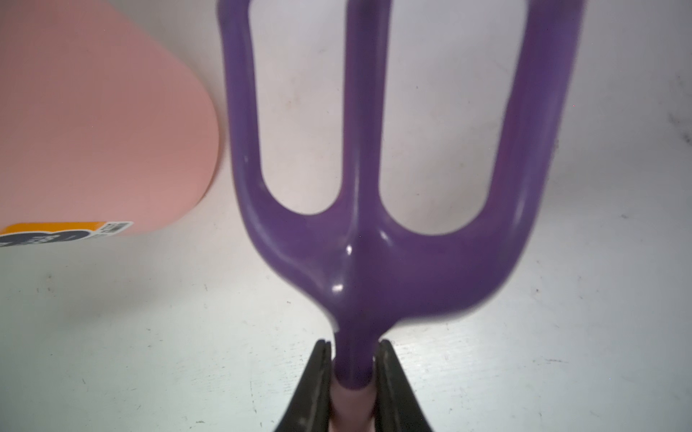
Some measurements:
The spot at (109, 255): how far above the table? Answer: Roughly 0.0in
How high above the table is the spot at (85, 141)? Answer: Roughly 4.4in
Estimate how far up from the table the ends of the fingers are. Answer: Roughly 4.5in
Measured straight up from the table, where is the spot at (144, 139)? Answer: Roughly 3.2in
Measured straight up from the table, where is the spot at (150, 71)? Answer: Roughly 3.3in
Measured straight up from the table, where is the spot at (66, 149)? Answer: Roughly 4.7in
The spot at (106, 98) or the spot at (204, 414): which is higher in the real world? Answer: The spot at (106, 98)
